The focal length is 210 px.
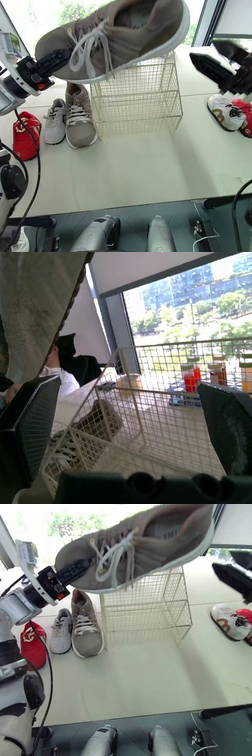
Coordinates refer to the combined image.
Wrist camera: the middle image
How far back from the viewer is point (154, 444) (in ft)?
1.48

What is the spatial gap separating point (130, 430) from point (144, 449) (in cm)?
6.1

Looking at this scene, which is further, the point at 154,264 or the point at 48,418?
the point at 154,264

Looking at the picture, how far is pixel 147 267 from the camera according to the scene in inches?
37.82

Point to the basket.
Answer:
(157, 410)

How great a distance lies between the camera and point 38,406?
0.241 feet

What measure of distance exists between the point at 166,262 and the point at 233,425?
1.01m

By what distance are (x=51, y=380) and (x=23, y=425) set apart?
0.03 meters

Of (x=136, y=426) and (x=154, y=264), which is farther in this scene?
(x=154, y=264)

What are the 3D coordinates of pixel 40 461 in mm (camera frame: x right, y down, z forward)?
(-31, 30, 73)

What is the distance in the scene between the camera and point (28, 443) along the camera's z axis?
2.55 inches

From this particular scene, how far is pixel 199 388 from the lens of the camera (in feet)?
0.35

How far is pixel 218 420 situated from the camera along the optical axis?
0.276ft

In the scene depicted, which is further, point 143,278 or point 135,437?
point 143,278

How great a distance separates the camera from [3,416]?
63 millimetres

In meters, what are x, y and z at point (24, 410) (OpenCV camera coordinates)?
(-0.033, 0.010, 0.065)

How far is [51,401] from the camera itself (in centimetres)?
8.9
